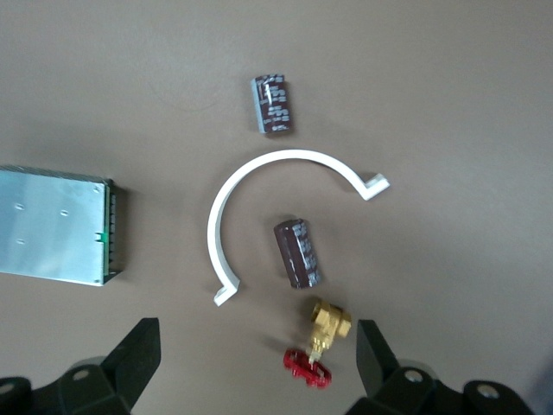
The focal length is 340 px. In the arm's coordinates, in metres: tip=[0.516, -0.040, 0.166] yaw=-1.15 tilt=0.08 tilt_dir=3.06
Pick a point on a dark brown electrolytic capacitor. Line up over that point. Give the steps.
Dark brown electrolytic capacitor: pixel (290, 233)
Spot straight below the gripper: (275, 245)
Error right in the picture ≈ 0.015 m
Error up in the picture ≈ 0.019 m
Picture right, in the arm's axes = (cos(yaw), sin(yaw)) = (cos(-1.15), sin(-1.15)) = (0.408, -0.913)
Picture up, in the arm's axes = (-sin(yaw), cos(yaw)) = (0.913, 0.408)
Move = error right * picture right + error up * picture up = 0.015 * (0.408, -0.913) + 0.019 * (0.913, 0.408) = (0.023, -0.006) m
Goal = tip + move = (0.516, -0.040) + (0.023, -0.006) = (0.539, -0.046) m
Distance to move = sqrt(0.023^2 + (-0.006)^2) = 0.024 m
Lined up to begin with (within 0.02 m)? 0.024 >= 0.02, so no
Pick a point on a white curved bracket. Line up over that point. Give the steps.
White curved bracket: pixel (369, 189)
Spot straight below the gripper: (275, 245)
Error right in the picture ≈ 0.086 m
Error up in the picture ≈ 0.058 m
Picture right, in the arm's axes = (cos(yaw), sin(yaw)) = (cos(-1.15), sin(-1.15)) = (0.408, -0.913)
Picture up, in the arm's axes = (-sin(yaw), cos(yaw)) = (0.913, 0.408)
Move = error right * picture right + error up * picture up = 0.086 * (0.408, -0.913) + 0.058 * (0.913, 0.408) = (0.088, -0.055) m
Goal = tip + move = (0.516, -0.040) + (0.088, -0.055) = (0.604, -0.095) m
Distance to move = sqrt(0.088^2 + (-0.055)^2) = 0.104 m
Lined up to begin with (within 0.02 m)? 0.104 >= 0.02, so no
